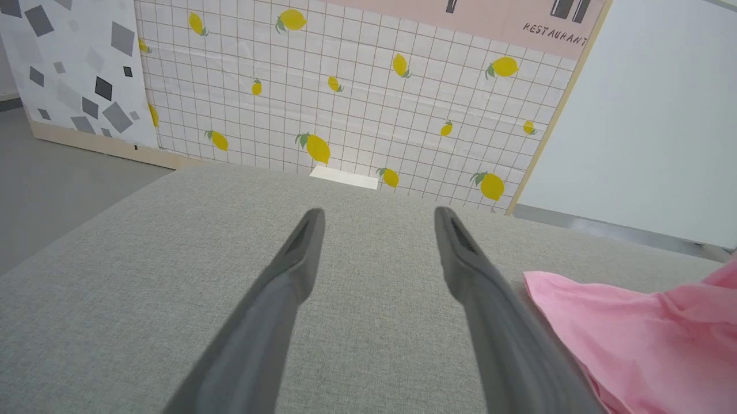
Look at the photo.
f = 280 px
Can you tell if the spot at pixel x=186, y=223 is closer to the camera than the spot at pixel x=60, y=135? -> Yes.
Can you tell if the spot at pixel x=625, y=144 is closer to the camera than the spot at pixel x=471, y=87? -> No.
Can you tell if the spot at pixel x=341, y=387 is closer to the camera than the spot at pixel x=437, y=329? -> Yes.
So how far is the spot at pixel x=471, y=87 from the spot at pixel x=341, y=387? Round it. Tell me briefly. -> That's roughly 0.81 metres.
